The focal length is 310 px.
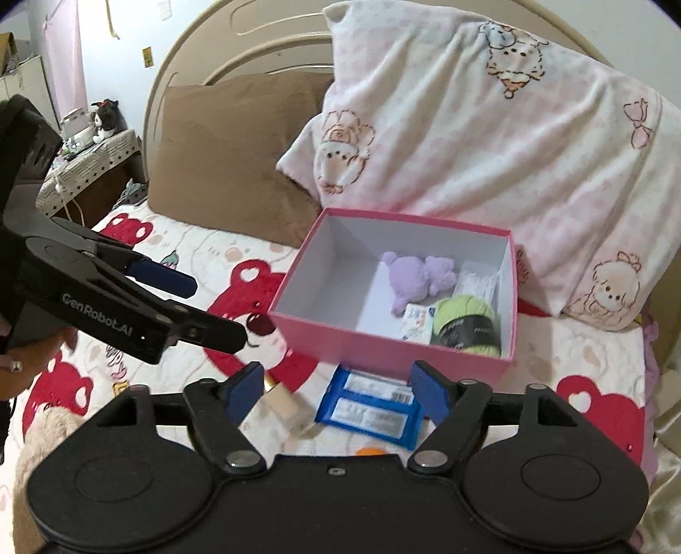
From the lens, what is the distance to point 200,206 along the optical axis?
2.143 ft

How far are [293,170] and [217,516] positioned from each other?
1.738ft

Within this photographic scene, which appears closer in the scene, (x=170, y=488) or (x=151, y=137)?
(x=170, y=488)

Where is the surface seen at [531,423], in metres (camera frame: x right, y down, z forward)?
(0.049, 0.033, 0.064)

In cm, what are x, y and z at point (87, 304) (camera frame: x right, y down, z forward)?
(-9.9, 0.4, 9.7)

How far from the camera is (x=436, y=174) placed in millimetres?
411

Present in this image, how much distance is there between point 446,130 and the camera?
0.367 metres

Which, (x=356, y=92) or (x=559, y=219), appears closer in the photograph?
(x=559, y=219)

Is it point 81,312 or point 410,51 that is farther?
point 410,51

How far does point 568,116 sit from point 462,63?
152 millimetres

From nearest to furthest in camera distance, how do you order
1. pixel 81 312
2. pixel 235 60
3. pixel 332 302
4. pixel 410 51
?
1. pixel 81 312
2. pixel 410 51
3. pixel 332 302
4. pixel 235 60

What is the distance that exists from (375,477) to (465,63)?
44.3 cm

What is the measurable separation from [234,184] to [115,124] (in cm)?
116.2

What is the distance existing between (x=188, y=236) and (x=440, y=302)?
1.864ft

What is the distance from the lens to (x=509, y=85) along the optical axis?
0.957 feet

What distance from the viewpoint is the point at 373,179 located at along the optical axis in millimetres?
448

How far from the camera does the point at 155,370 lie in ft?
1.450

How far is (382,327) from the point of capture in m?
0.450

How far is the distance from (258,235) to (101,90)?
1478mm

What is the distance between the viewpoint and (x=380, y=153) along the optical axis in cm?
42.1

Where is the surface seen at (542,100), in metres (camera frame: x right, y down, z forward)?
(0.262, -0.245, 0.279)

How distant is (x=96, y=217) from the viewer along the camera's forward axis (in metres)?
1.122

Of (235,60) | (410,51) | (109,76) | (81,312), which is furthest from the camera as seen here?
(109,76)
